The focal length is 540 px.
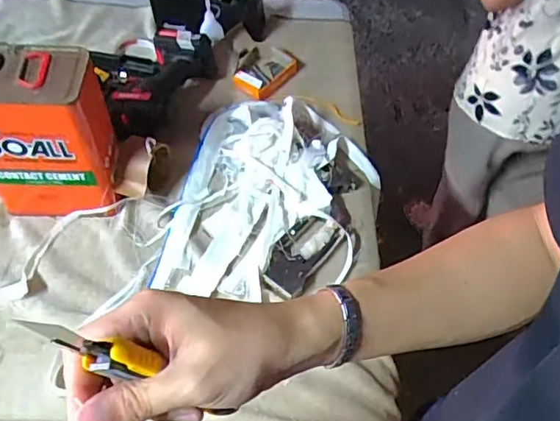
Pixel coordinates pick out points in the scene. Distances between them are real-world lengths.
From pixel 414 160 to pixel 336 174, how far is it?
1.046 metres

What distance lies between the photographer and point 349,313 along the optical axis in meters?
0.327

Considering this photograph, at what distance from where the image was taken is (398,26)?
2.498 metres

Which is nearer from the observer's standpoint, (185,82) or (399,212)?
(185,82)

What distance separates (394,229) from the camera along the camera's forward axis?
1735 mm

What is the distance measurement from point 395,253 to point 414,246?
71mm

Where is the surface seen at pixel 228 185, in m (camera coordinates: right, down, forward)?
(-0.080, -0.039, 0.880)

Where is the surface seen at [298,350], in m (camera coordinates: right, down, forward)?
(0.011, 0.081, 0.311)

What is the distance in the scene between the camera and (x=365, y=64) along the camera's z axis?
2.259 m

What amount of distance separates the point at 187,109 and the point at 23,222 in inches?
12.77

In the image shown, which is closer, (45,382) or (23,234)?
(45,382)

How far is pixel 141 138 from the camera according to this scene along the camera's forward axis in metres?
0.836

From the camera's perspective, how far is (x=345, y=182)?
87.7cm

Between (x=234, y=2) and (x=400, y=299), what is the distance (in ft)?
2.839

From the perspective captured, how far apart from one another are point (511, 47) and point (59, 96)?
730mm

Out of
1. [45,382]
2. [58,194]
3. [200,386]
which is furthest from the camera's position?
[58,194]

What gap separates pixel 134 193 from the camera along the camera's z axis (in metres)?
0.832

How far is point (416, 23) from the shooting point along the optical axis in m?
2.536

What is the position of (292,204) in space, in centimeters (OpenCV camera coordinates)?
(2.0, -0.9, 83.4)

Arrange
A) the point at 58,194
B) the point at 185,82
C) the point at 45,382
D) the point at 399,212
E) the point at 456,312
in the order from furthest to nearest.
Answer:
1. the point at 399,212
2. the point at 185,82
3. the point at 58,194
4. the point at 45,382
5. the point at 456,312

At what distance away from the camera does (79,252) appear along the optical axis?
2.673 ft

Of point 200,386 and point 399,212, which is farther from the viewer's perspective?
point 399,212

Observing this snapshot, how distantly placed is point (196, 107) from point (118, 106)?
0.148m
